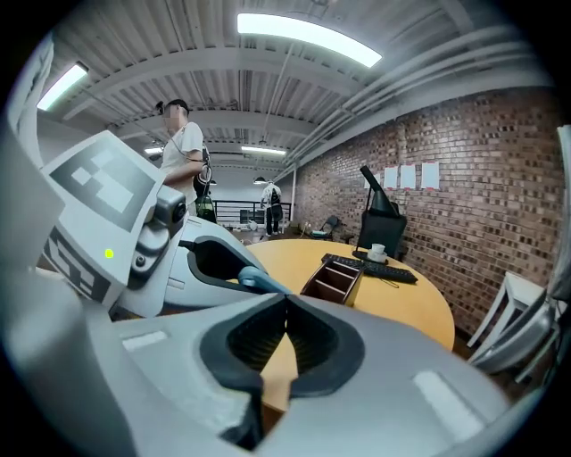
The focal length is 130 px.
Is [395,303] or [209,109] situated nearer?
[395,303]

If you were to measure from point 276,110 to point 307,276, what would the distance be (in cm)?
327.8

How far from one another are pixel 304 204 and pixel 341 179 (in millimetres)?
1881

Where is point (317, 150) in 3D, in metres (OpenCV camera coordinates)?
(0.860, -2.176, 3.522)

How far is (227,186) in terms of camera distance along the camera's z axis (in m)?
4.72

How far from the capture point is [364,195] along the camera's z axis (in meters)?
2.05

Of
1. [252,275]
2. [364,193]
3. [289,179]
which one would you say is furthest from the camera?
[289,179]

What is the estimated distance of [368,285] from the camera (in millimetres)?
459

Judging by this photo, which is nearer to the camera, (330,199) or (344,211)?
(344,211)

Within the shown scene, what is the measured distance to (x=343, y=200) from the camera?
2565 millimetres

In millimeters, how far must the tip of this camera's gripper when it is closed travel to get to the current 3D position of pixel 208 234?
93

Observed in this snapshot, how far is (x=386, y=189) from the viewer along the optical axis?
1620 mm

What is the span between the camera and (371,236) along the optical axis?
4.748 feet

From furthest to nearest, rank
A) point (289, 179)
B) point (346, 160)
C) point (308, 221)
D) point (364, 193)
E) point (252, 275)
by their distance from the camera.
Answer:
1. point (289, 179)
2. point (308, 221)
3. point (346, 160)
4. point (364, 193)
5. point (252, 275)

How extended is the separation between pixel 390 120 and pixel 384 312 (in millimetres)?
2407

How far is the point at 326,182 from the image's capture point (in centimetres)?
317.7

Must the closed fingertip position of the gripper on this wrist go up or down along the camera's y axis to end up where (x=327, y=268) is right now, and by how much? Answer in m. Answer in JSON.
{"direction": "down", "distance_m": 0.066}

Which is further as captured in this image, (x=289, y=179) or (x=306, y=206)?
(x=289, y=179)

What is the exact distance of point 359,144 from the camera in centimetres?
205.5

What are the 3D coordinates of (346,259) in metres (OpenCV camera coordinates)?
(0.303, 0.168, 0.646)

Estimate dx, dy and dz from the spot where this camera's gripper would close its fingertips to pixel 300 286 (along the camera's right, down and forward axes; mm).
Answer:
(53, 159, 348)

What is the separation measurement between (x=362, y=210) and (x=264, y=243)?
1896mm

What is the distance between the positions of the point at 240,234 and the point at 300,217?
2137 mm

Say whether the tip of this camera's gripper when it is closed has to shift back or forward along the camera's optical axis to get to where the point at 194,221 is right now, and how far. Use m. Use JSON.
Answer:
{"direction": "forward", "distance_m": 0.023}

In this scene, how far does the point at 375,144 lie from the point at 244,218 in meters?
4.28

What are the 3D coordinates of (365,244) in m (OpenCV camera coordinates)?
(0.949, 0.215, 1.499)

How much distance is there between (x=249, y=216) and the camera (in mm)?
4744
